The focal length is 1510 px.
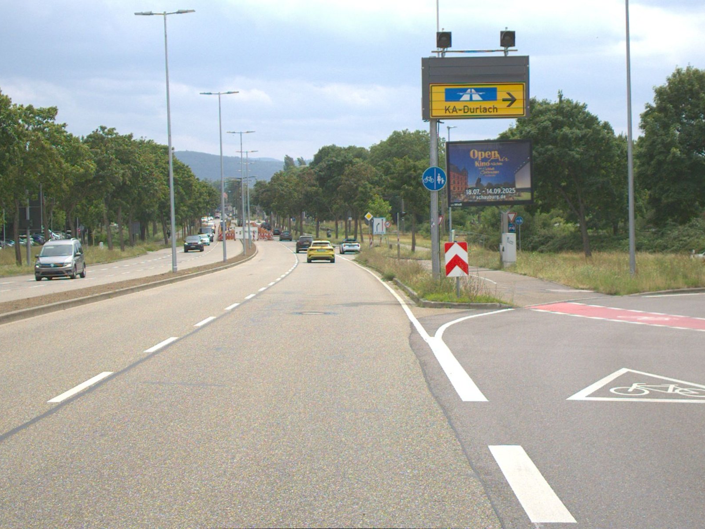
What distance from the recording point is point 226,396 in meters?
14.4

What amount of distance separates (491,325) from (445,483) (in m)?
17.0

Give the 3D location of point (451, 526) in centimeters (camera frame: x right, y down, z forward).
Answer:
(52, 137, 799)

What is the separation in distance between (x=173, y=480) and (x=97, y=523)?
146cm

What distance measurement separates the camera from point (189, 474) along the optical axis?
969 cm

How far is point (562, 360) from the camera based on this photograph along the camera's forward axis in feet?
62.7

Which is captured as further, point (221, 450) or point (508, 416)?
point (508, 416)

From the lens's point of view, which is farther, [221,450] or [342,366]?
[342,366]

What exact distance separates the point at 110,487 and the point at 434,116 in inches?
1109

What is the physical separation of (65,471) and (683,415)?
5743 mm

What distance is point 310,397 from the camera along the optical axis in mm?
14384

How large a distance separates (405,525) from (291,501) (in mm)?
954

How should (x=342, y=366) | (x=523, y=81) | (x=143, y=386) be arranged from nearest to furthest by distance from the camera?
1. (x=143, y=386)
2. (x=342, y=366)
3. (x=523, y=81)

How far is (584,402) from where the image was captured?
14.2 m

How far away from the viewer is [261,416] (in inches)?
501

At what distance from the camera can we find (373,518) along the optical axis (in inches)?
328

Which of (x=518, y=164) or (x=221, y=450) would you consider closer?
(x=221, y=450)

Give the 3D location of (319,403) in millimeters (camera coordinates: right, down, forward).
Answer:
(-302, 1270, 13918)

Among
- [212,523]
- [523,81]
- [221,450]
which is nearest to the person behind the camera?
[212,523]

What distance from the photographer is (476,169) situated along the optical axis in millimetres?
65182

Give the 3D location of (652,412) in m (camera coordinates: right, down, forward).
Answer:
(2.65, 1.30, 13.39)

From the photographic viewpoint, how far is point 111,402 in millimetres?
13688

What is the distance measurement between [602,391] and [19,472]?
723 centimetres
